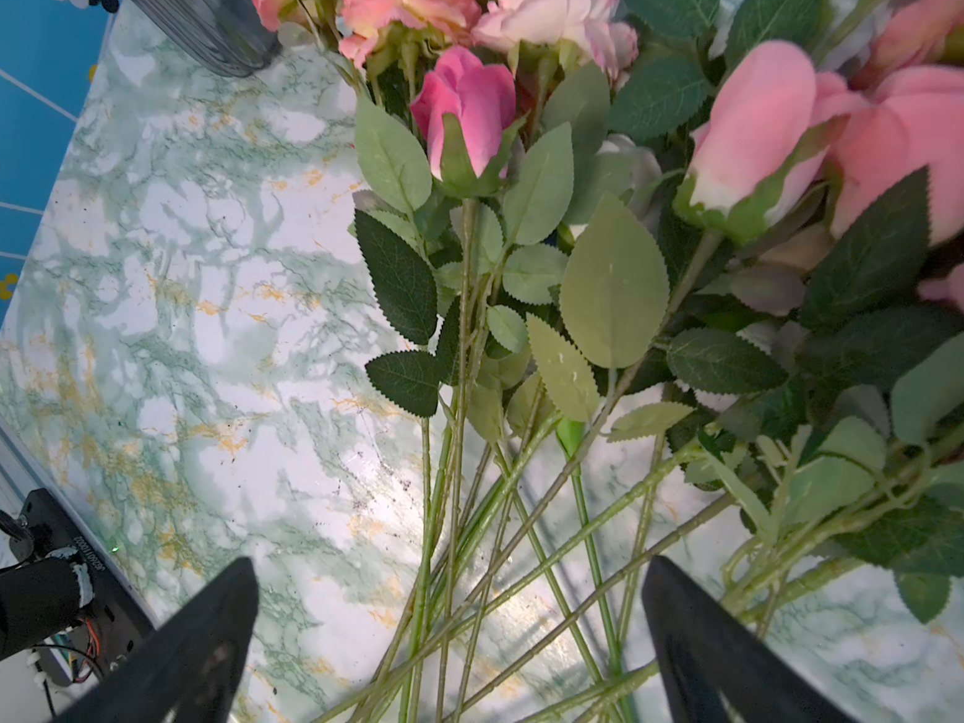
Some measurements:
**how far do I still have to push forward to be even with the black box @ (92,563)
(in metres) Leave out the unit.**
0.187

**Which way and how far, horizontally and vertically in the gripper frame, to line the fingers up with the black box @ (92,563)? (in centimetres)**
left 31.5 and down 24.5

